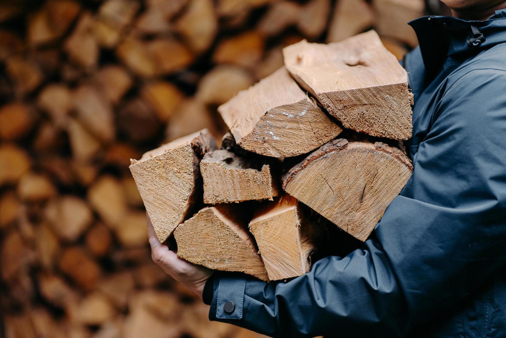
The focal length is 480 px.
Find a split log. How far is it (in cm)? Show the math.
Location: (356, 83)
Edges: (292, 45), (410, 119)
Apparent span = sqrt((410 - 292)^2 + (119 - 45)^2) = 139 px
Actual span ≈ 19.9 cm
Distance from the camera = focal length * actual span / apparent span = 480 * 19.9 / 139 = 68.7 cm
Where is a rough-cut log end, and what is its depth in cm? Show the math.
Location: (349, 182)
Edges: (284, 188), (410, 175)
Apparent span = sqrt((410 - 284)^2 + (188 - 175)^2) = 127 px
Actual span ≈ 18.1 cm
Distance from the camera = focal length * actual span / apparent span = 480 * 18.1 / 127 = 68.4 cm
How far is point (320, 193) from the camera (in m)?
0.693
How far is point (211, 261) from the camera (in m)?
0.767
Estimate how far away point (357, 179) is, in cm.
68.5
